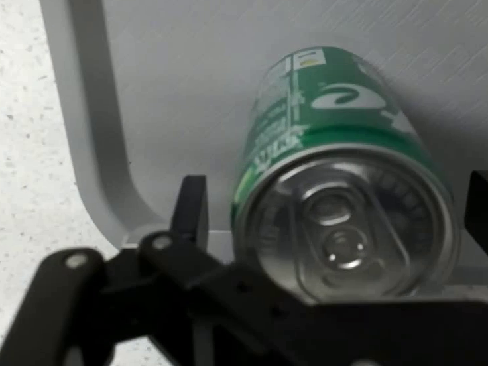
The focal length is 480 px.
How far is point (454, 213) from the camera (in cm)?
11.4
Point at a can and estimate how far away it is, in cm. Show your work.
Pixel: (346, 230)
Edge pixels: (240, 177), (437, 170)
Span in the image = √((437 − 240)² + (177 − 170)²) = 197 px
Physical span ≈ 4.7 cm
Depth = focal length × physical span ÷ span in the image = 480 × 4.7 ÷ 197 = 11.5 cm
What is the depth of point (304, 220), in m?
0.12
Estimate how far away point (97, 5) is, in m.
0.20
